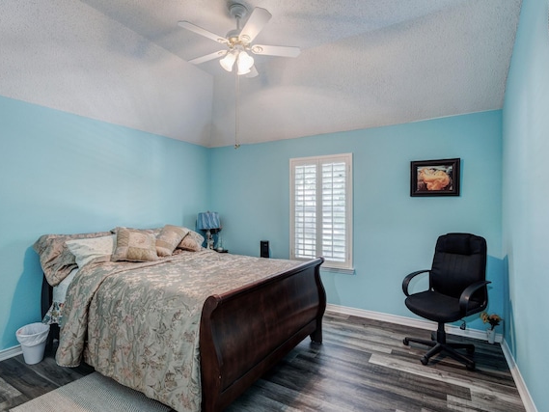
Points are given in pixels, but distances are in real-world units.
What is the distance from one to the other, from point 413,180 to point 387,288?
1.37 meters

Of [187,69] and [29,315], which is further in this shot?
[187,69]

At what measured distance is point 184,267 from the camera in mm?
2927

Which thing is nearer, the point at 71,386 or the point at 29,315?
the point at 71,386

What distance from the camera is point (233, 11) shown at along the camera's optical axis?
8.16 feet

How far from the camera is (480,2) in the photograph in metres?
2.38

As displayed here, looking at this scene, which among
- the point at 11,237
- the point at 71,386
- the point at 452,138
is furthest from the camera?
the point at 452,138

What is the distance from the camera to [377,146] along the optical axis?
3793 millimetres

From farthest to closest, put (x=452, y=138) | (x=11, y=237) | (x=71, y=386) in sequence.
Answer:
(x=452, y=138) → (x=11, y=237) → (x=71, y=386)

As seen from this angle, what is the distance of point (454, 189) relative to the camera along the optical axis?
334 cm

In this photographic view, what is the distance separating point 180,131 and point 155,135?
1.24 feet

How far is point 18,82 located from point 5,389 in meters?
2.63

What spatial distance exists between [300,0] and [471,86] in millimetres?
1967

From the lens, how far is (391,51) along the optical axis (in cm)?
293

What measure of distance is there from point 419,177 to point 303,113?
65.3 inches

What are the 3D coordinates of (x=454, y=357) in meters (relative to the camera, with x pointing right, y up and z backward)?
(1.63, -1.37, -2.68)

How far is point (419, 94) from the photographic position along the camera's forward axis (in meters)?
3.27

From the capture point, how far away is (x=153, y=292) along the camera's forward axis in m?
2.16

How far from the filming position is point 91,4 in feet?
8.10

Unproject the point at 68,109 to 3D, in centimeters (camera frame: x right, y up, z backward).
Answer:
(-225, 105, -321)

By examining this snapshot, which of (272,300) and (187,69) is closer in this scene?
(272,300)

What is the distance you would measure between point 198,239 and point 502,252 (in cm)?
354

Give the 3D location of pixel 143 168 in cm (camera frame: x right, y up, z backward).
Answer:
(-183, 52, -411)
